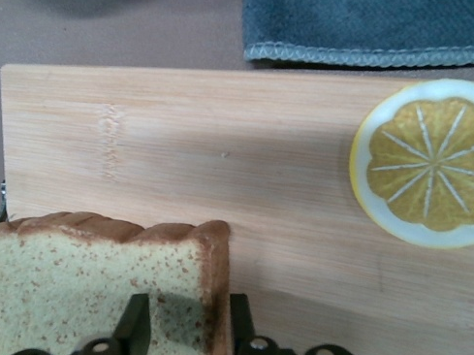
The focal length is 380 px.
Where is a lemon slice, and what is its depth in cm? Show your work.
Location: (436, 155)
Edge pixels: (435, 80), (435, 246)
Size in the image = 246 - 80 = 166 px
Actual size: about 5.8 cm
Depth = focal length * actual size / size in the image = 380 * 5.8 / 166 = 13.3 cm
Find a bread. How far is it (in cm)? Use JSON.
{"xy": [57, 276], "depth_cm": 17.9}
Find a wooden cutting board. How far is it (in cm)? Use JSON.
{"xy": [147, 147], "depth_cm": 17.1}
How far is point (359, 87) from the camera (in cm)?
13.7
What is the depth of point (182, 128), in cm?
16.3
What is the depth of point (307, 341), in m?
0.158
